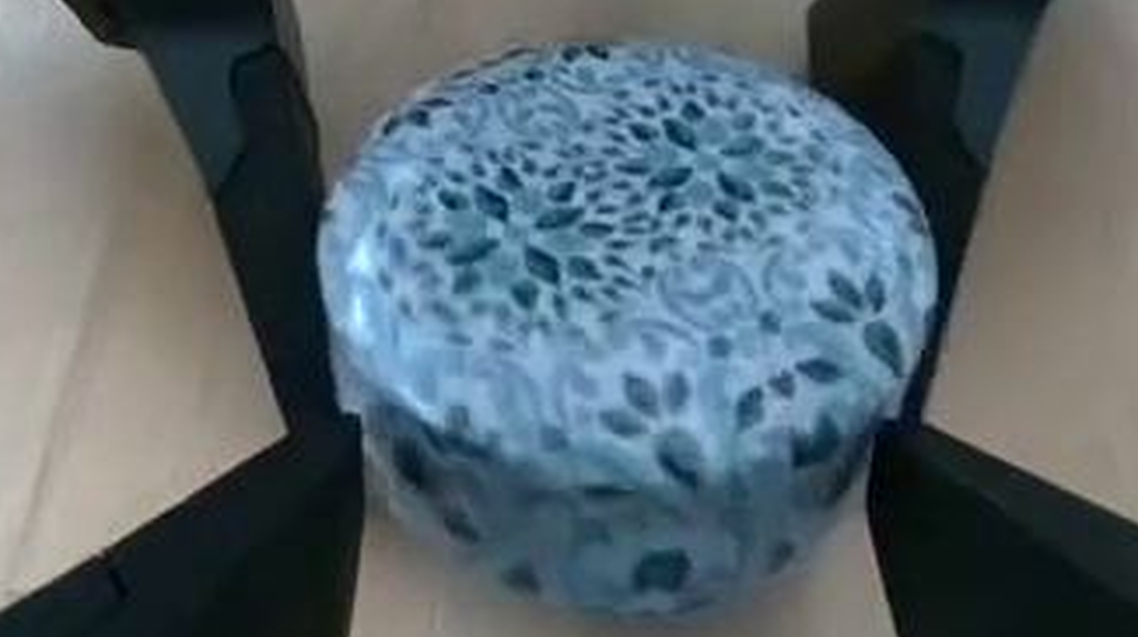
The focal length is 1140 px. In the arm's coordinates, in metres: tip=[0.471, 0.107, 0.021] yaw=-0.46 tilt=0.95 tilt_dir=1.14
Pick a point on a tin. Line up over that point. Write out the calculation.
Tin: pixel (628, 316)
Going straight down, the gripper lands at: (633, 464)
Gap right in the picture ≈ 0.000 m
Gap up in the picture ≈ 0.009 m
Picture right, in the arm's axes = (cos(yaw), sin(yaw)) = (cos(-0.46), sin(-0.46)) = (0.896, -0.444)
Picture up, in the arm's axes = (-sin(yaw), cos(yaw)) = (0.444, 0.896)
Move = gap right × picture right + gap up × picture up = 0.000 × (0.896, -0.444) + 0.009 × (0.444, 0.896) = (0.004, 0.008) m
New position = tip + move = (0.471, 0.107) + (0.004, 0.008) = (0.475, 0.115) m
Distance to move = √(0.004² + 0.008²) = 0.009 m
Lined up before moving (within 0.02 m)? 0.009 < 0.02, so yes
